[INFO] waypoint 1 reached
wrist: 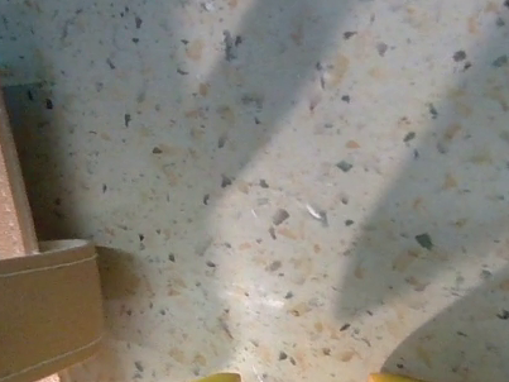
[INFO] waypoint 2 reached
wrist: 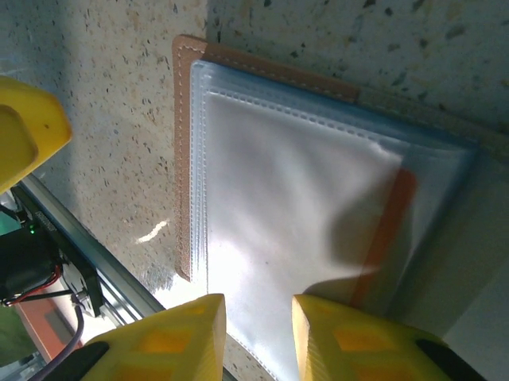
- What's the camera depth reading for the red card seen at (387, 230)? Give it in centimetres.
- 6.7cm
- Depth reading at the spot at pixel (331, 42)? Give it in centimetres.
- 6.9cm
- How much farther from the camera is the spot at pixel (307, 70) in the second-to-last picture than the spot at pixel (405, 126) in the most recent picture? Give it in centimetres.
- 2.1cm
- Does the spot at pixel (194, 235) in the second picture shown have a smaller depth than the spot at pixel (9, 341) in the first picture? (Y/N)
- N
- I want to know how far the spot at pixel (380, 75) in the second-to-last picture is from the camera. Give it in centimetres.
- 7.6cm
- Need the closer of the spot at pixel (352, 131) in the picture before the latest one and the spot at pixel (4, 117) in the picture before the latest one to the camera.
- the spot at pixel (352, 131) in the picture before the latest one
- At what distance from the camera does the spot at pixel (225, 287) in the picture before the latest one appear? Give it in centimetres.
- 10.0cm
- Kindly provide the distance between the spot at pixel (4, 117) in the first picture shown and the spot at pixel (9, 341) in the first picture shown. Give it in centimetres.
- 4.3cm
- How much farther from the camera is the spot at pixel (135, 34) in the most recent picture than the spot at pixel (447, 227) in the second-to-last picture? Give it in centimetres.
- 3.9cm
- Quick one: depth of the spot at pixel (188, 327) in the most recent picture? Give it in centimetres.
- 7.0cm
